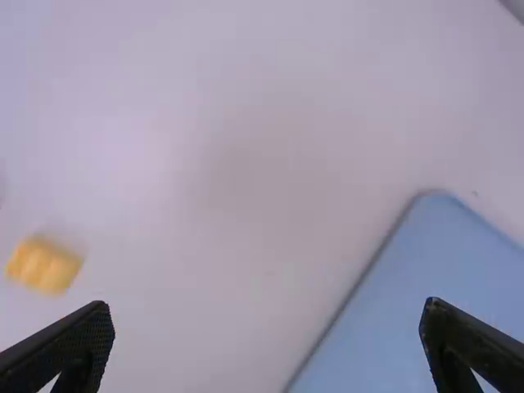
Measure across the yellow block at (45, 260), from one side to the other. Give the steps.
Physical size ≈ 5.0 cm
Edge pixels: (31, 289), (55, 241)
Size in the image = √((55 − 31)² + (289 − 241)²) = 54 px
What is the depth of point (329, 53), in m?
0.294
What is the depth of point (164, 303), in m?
0.306
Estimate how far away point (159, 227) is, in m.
0.293
